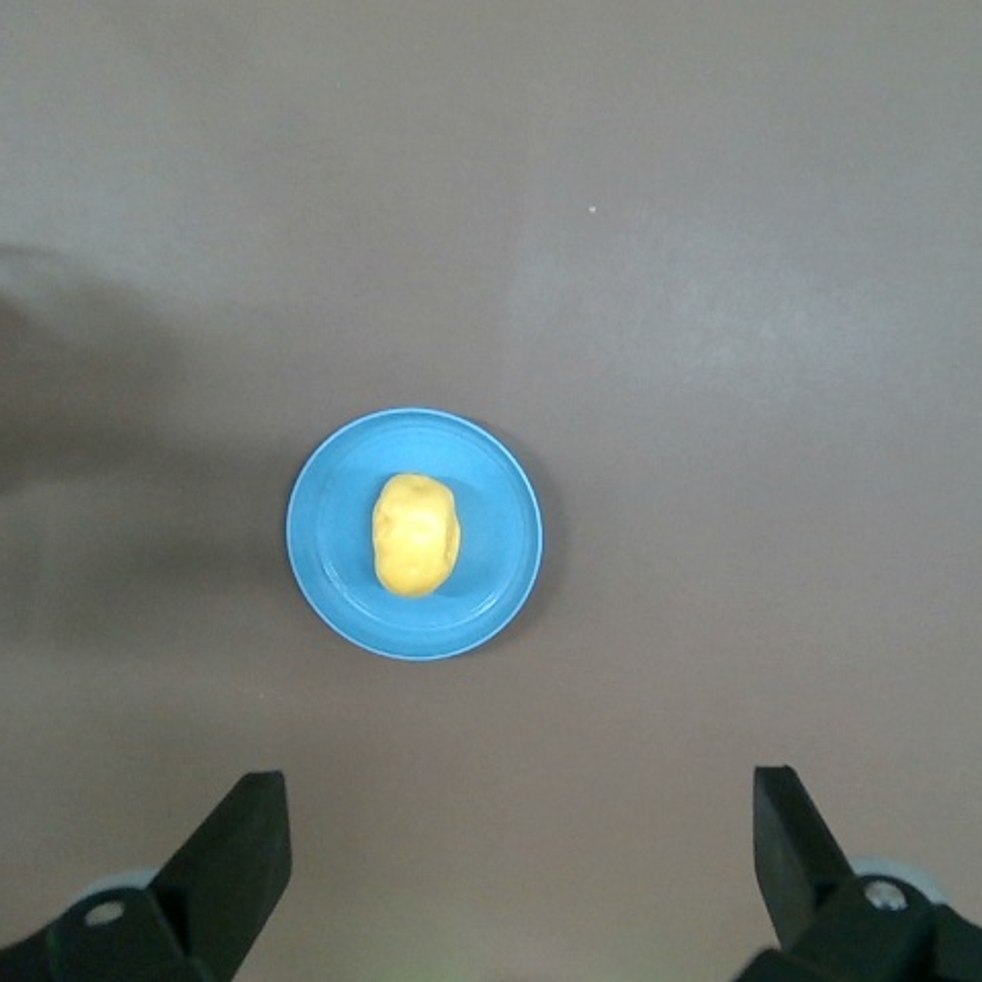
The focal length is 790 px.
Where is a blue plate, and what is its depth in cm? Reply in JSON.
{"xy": [449, 622], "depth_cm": 63.2}
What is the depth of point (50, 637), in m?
0.651
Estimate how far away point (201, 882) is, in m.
0.114
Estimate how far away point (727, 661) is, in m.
0.644
